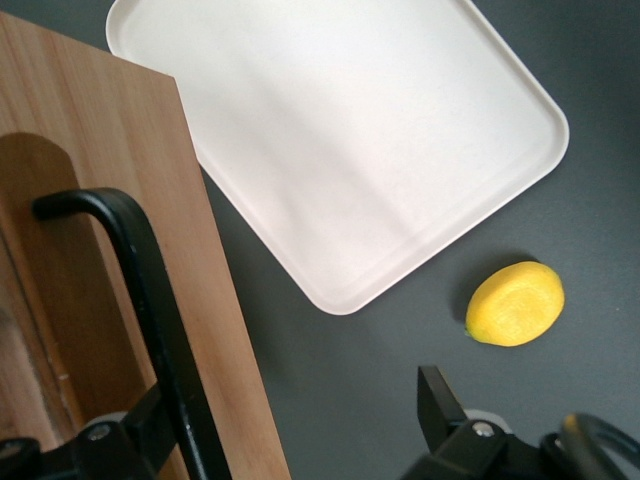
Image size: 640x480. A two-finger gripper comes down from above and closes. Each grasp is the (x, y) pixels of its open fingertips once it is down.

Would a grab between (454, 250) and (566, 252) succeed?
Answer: No

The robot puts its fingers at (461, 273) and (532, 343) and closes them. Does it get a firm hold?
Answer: Yes

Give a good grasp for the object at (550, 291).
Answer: [[454, 304], [556, 264]]

